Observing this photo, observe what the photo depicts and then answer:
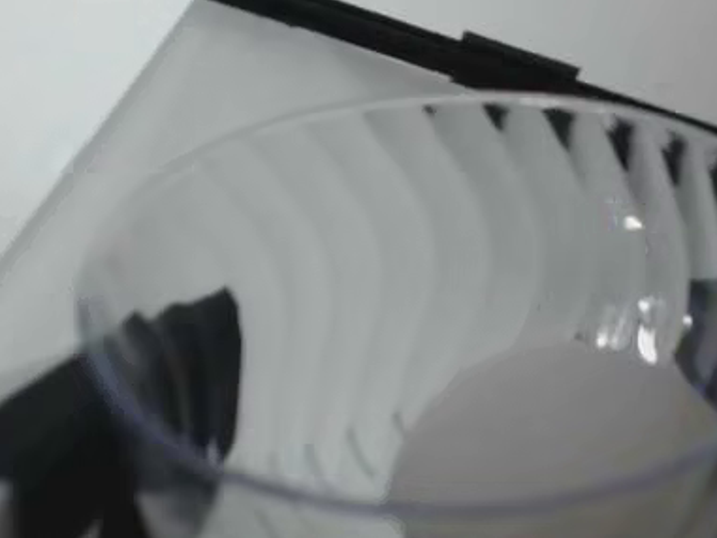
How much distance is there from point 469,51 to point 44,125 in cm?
37.4

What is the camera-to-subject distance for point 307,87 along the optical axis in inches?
29.68

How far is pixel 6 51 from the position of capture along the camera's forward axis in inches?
37.43

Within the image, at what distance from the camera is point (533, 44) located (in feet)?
2.62

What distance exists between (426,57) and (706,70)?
0.19m

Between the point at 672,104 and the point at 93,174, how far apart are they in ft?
1.28

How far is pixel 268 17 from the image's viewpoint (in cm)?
80.9

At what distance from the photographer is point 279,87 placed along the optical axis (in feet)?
2.45

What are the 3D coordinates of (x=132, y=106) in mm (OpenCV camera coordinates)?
(-130, -94, 708)

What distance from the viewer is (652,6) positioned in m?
0.76

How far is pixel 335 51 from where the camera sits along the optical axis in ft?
2.60

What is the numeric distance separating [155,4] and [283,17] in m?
0.12

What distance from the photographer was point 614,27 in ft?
2.55

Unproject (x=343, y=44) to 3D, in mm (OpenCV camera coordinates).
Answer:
(-10, -150, 802)

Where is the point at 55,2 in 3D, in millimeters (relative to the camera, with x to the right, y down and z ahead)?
(-222, -197, 906)

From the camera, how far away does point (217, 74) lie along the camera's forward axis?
29.26 inches
